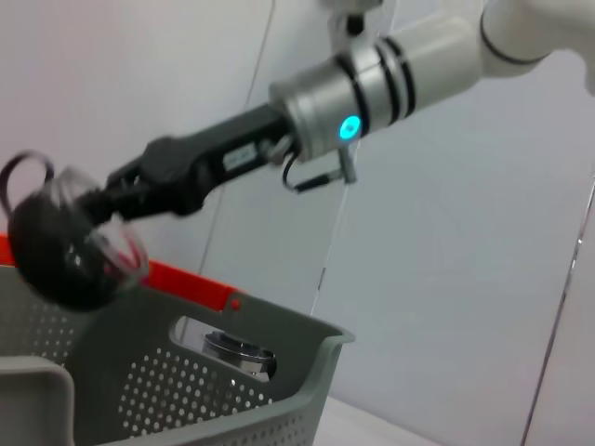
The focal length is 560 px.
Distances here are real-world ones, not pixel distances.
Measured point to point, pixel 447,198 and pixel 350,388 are 14.7 inches apart.
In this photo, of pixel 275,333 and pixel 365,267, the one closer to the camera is pixel 275,333.
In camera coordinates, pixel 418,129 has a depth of 40.1 inches.
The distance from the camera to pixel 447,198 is 38.6 inches.
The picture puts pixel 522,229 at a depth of 36.4 inches.
